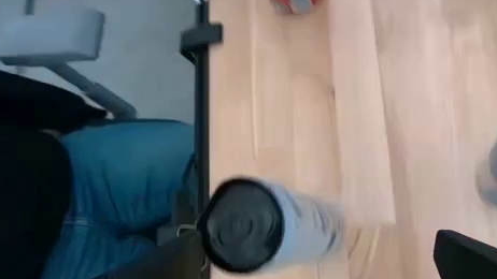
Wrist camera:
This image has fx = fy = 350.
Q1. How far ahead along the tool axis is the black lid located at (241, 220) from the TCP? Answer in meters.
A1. 0.075 meters

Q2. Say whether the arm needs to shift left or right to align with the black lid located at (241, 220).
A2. Left

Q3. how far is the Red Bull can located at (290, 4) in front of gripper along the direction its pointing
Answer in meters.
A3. 0.326 meters

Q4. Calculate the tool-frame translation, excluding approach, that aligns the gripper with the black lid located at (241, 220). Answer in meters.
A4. Left: 0.037 meters; down: 0.030 meters

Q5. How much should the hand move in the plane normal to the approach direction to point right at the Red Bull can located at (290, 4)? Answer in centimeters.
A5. Left: 1.1 centimeters; up: 10.6 centimeters

